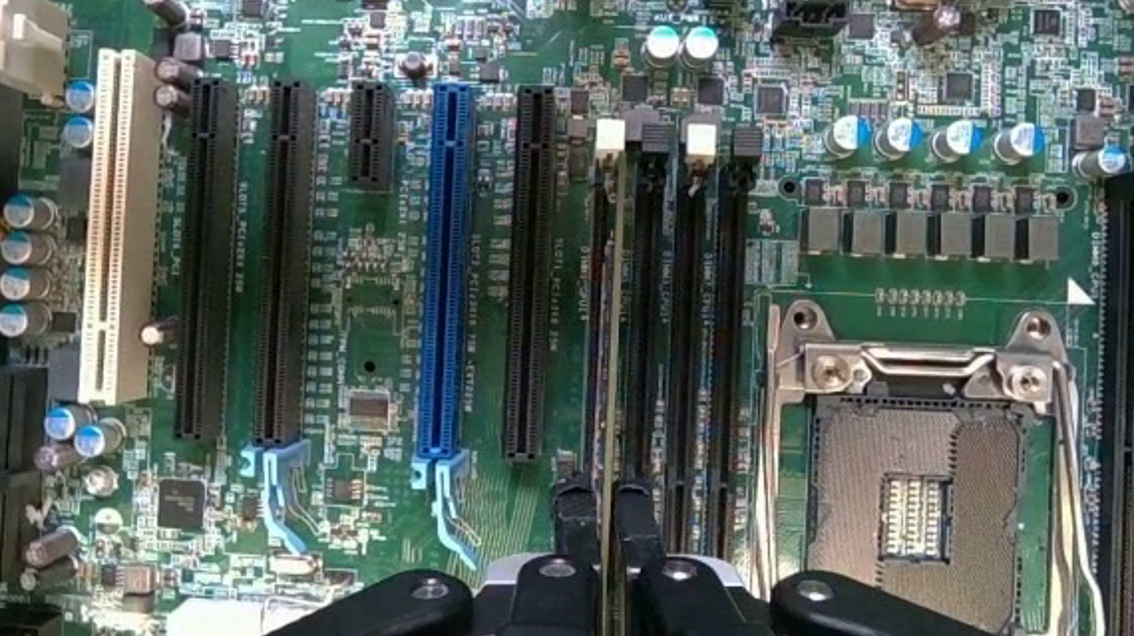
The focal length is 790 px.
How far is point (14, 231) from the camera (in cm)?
19.6
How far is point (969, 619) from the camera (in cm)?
18.6
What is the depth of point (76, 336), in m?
0.20
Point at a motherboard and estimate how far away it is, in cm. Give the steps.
Position in the image: (488, 219)
Endpoints: (34, 324), (1103, 267)
Apparent span = √((1103 - 34)² + (324 - 267)²) = 1071 px
True span ≈ 26.7 cm
Distance = focal length · true span / apparent span = 790 · 26.7 / 1071 = 19.7 cm
